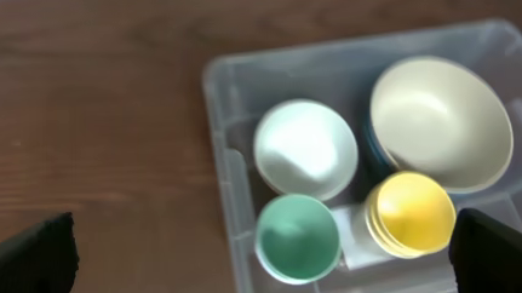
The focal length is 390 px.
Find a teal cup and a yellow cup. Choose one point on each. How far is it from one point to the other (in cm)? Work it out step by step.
Teal cup: pixel (297, 231), depth ≈ 39.1 cm
Yellow cup: pixel (411, 208), depth ≈ 42.0 cm
Offset in the image plane ≈ 12.6 cm
Depth offset = 42.0 − 39.1 = 2.9 cm
Distance = √(offset in the image plane² + depth offset²) = √(12.6² + 2.9²) = 12.9 cm
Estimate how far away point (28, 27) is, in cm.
60.0
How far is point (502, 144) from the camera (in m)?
0.445
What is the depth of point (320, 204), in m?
0.369
